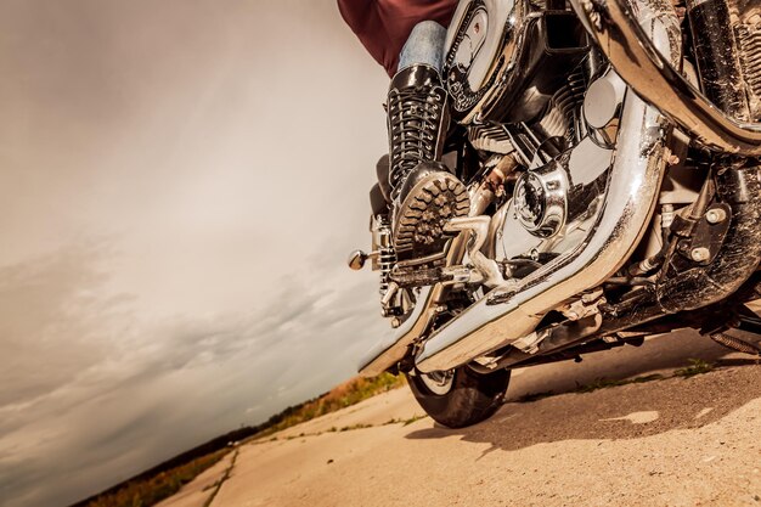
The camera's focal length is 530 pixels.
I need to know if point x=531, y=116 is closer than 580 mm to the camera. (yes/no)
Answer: no
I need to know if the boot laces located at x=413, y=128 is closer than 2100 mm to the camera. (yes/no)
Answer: yes
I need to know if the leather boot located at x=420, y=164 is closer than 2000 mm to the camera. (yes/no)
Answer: yes
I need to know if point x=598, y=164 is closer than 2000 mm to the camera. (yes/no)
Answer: yes
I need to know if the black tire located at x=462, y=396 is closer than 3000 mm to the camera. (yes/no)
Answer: yes
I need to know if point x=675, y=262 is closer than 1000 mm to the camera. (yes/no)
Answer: yes
